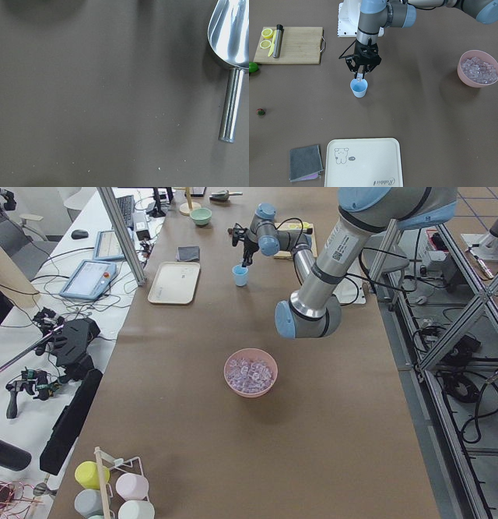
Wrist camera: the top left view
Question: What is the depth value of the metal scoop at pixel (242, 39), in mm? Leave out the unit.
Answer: 349

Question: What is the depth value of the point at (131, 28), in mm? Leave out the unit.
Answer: 391

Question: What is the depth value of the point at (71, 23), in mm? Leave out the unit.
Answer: 400

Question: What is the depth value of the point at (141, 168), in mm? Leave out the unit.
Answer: 365

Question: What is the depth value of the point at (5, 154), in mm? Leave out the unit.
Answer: 386

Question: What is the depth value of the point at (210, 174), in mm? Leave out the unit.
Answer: 355

